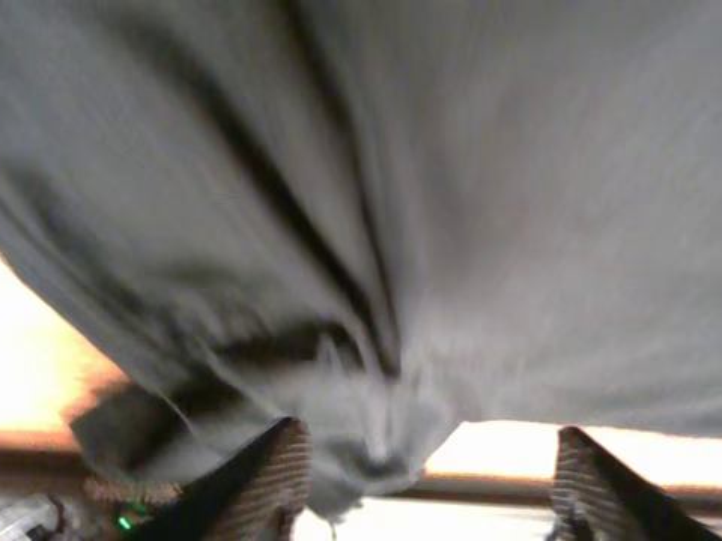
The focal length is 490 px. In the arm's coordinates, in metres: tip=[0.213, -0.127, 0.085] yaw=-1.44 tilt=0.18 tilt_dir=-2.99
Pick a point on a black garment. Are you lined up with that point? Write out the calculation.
Black garment: at (394, 220)
Spot straight below the gripper: (432, 209)
Gap right in the picture ≈ -0.013 m
Gap up in the picture ≈ -0.004 m
Picture right, in the arm's axes = (cos(yaw), sin(yaw)) = (cos(-1.44), sin(-1.44)) = (0.130, -0.991)
Picture up, in the arm's axes = (-sin(yaw), cos(yaw)) = (0.991, 0.130)
Move = gap right × picture right + gap up × picture up = -0.013 × (0.130, -0.991) + (-0.004) × (0.991, 0.130) = (-0.006, 0.012) m
Target = tip + move = (0.213, -0.127) + (-0.006, 0.012) = (0.207, -0.115) m
Length of the move = √((-0.006)² + 0.012²) = 0.013 m
Lined up (within 0.02 m)? 0.013 < 0.02, so yes
